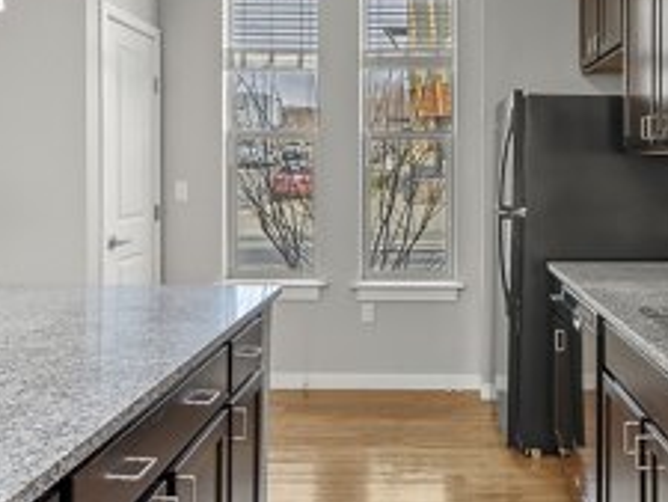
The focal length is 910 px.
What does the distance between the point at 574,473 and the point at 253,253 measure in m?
2.40

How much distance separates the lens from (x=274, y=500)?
3.77 metres

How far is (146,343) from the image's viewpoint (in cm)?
220

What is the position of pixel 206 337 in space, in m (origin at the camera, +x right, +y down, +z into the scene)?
(-0.30, 0.20, 2.28)

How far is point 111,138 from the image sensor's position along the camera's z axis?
4609 millimetres

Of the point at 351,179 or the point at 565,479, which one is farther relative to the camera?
the point at 351,179

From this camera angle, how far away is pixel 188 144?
5.45 meters

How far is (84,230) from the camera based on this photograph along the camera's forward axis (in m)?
4.33

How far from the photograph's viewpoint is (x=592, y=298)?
3068 millimetres

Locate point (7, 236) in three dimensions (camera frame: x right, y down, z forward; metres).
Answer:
(-1.47, -0.08, 4.38)

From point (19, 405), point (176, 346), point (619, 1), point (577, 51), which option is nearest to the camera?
point (19, 405)

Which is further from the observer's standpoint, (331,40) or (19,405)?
(331,40)

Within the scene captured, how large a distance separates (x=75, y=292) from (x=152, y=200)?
2315 millimetres

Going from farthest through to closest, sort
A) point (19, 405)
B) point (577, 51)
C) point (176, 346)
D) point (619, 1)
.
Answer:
1. point (577, 51)
2. point (619, 1)
3. point (176, 346)
4. point (19, 405)

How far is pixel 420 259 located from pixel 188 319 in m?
3.06

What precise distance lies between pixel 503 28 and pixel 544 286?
159 cm

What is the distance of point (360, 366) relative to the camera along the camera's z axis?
548 centimetres

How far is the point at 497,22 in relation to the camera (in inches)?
192

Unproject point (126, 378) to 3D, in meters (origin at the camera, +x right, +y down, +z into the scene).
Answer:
(-0.39, 0.24, 1.86)

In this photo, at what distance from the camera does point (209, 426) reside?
90.6 inches

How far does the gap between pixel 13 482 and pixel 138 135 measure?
3890 mm

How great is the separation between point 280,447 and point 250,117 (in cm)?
200
